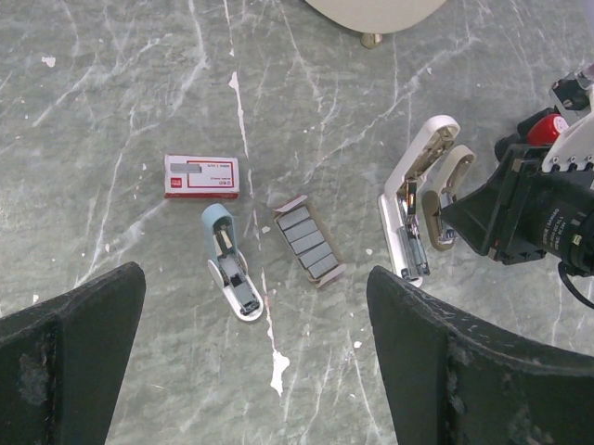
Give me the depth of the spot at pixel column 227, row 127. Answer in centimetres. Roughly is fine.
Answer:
41
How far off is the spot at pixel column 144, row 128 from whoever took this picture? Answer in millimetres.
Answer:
376
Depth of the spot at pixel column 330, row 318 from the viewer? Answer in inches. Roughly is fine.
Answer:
15
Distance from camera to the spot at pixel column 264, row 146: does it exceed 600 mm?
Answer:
No
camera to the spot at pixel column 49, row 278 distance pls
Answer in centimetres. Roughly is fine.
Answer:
31
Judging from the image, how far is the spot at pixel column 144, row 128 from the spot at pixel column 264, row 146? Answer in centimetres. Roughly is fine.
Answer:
12
